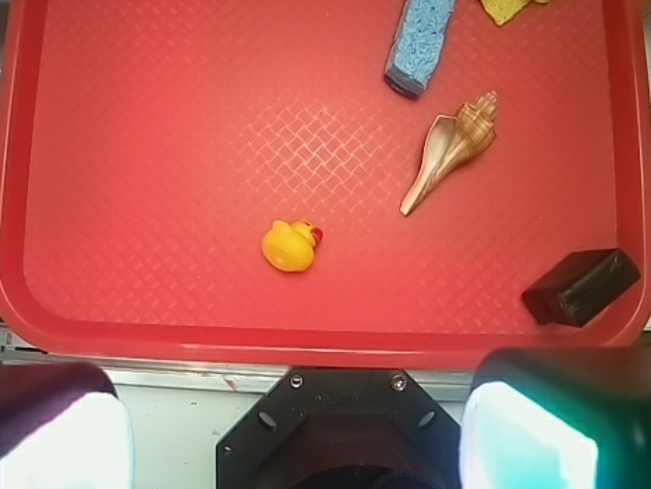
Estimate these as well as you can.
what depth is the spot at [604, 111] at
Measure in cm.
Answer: ~32.7cm
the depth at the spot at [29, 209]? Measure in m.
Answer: ~0.298m
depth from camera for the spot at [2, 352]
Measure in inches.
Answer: ~12.0in
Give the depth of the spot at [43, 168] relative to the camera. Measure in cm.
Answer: ~30.0cm
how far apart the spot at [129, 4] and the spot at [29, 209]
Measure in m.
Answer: ~0.166m
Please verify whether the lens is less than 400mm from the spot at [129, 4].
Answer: Yes
